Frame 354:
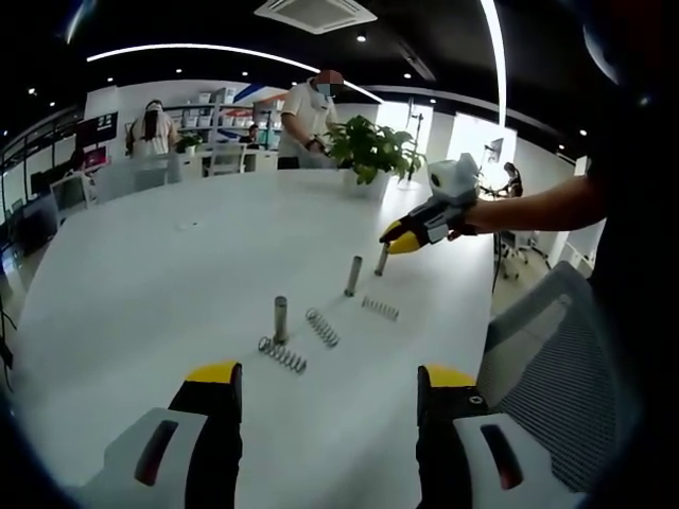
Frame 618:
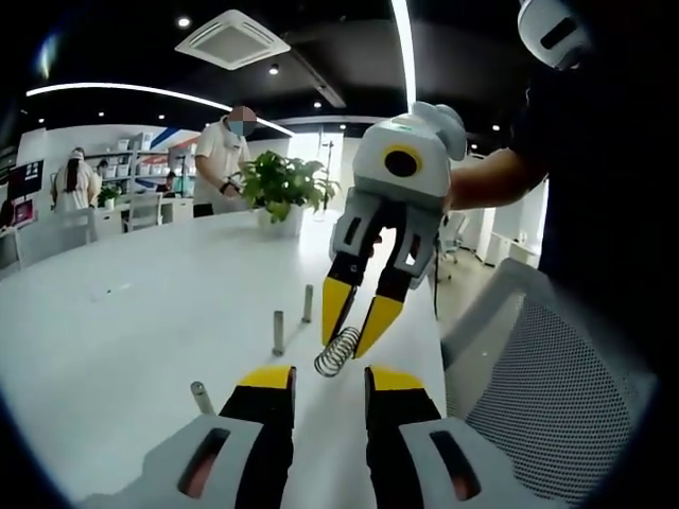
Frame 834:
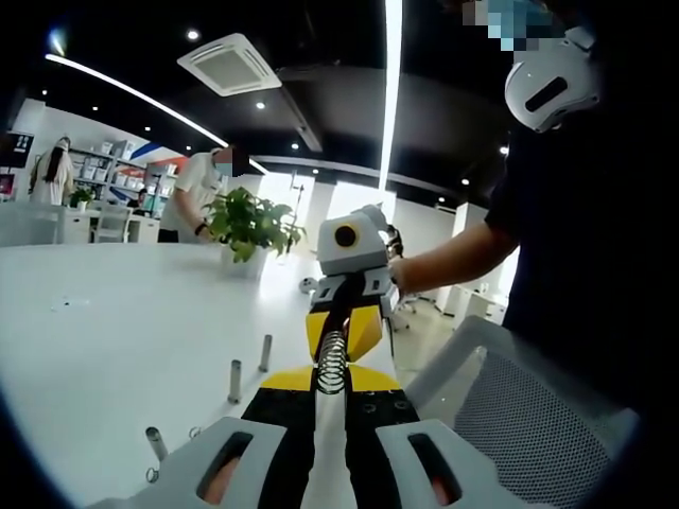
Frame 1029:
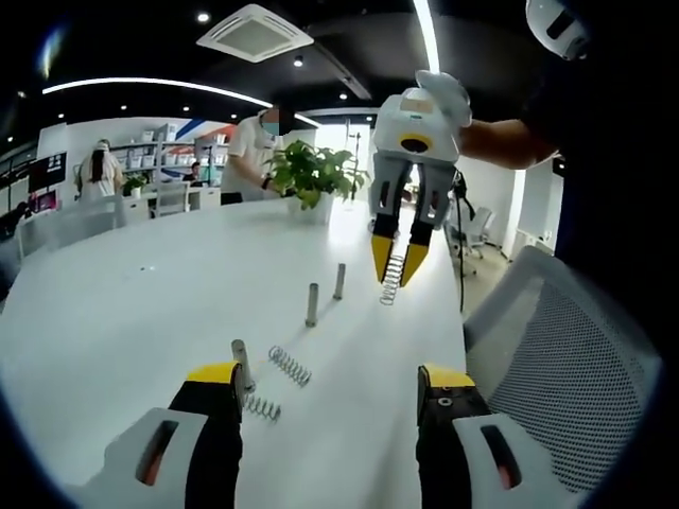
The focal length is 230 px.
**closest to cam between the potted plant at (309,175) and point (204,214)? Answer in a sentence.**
For the potted plant at (309,175) versus point (204,214), closer to the camera is the potted plant at (309,175).

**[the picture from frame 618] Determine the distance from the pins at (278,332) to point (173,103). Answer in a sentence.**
The direct distance between the pins at (278,332) and point (173,103) works out to 5.71 m.

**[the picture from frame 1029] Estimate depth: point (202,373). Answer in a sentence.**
The picture puts point (202,373) at a depth of 0.08 m.

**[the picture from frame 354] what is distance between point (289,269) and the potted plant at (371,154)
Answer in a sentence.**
A straight line from point (289,269) to the potted plant at (371,154) would be 0.62 m long.

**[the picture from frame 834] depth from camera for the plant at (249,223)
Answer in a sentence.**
The range from the camera to the plant at (249,223) is 0.76 m.

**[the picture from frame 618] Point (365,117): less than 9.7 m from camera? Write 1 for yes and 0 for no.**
1

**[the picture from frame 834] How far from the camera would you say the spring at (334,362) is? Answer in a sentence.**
The spring at (334,362) is at a depth of 0.12 m.

